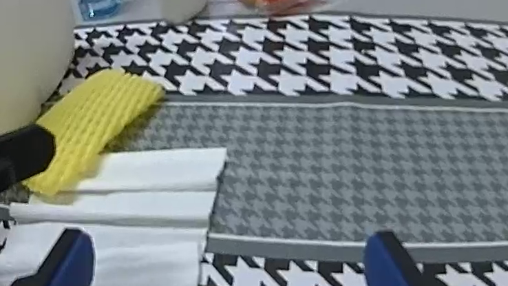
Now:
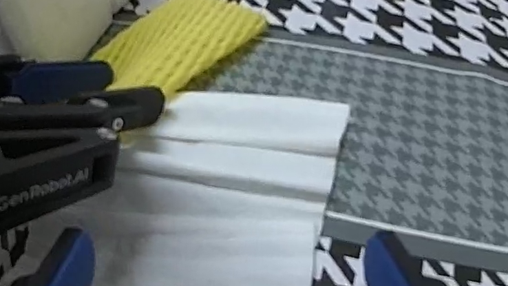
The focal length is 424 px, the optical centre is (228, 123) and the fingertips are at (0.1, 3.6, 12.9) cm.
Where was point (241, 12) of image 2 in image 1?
[141, 82]
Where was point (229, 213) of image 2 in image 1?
[134, 243]
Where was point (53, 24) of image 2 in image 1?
out of view
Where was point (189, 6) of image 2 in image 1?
[99, 83]
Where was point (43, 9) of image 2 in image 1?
out of view
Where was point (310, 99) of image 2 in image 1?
[196, 148]
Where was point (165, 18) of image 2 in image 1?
[81, 95]
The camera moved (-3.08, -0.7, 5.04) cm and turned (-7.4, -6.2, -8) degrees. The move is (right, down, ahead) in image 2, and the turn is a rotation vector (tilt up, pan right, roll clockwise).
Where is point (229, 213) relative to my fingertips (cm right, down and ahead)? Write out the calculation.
Same point in image 1: (134, 243)
Lens distortion: too large to triangulate
Estimated depth ≈ 16.1 cm
Right of the camera = (x - centre x) * depth / focal length = (229 - 228) * 16.1 / 424 = 0.0 cm
Down from the camera = (y - centre y) * depth / focal length = (213 - 123) * 16.1 / 424 = 3.4 cm
From the fingertips = (right, down, depth) - fingertips = (0.0, 3.4, 16.1) - (0.1, 3.6, 12.9) = (-0.1, -0.2, 3.2) cm
If I closed now, would that point be between the fingertips? no
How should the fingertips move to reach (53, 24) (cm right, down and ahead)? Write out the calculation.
Same point in image 1: out of view, so can't triangulate
Estimated depth ≈ 20.9 cm
Right of the camera ≈ -9.4 cm
Down from the camera ≈ -5.3 cm
From the fingertips = (right, down, depth) - fingertips = (-9.4, -5.3, 20.9) - (0.1, 3.6, 12.9) = (-9.5, -8.9, 8.0) cm
If I closed now, would that point be between the fingertips? no
